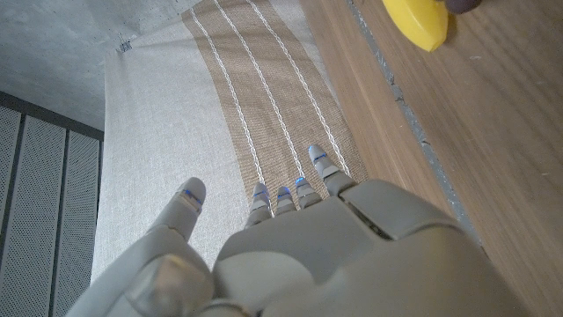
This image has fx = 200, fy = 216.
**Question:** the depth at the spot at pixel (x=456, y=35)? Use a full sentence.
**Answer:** In this image, the depth of the spot at pixel (x=456, y=35) is roughly 15.4 centimetres.

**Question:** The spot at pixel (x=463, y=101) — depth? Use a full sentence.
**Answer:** The distance from the camera to the spot at pixel (x=463, y=101) is 16.6 centimetres.

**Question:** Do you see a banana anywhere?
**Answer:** Yes.

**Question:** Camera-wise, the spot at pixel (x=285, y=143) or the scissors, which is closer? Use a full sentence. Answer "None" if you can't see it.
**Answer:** None

